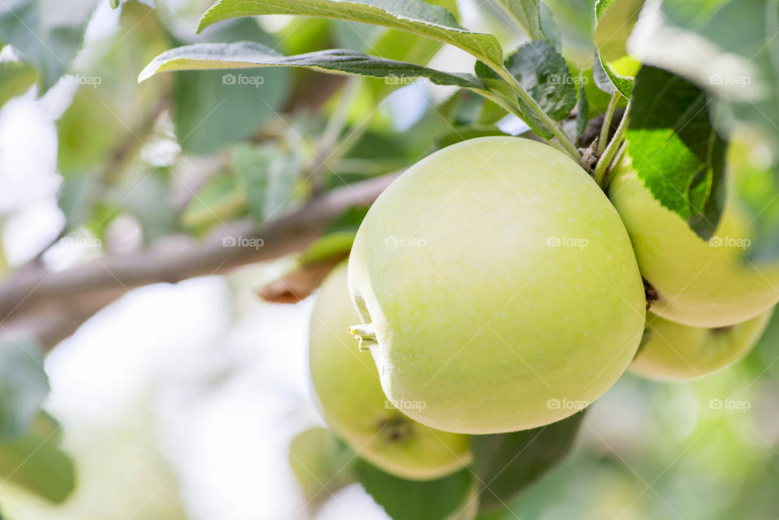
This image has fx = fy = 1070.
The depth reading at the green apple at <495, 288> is 25 cm.
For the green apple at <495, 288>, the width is 7 cm.
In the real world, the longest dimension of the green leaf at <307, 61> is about 8 cm.
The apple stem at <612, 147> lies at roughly 27 cm from the camera.
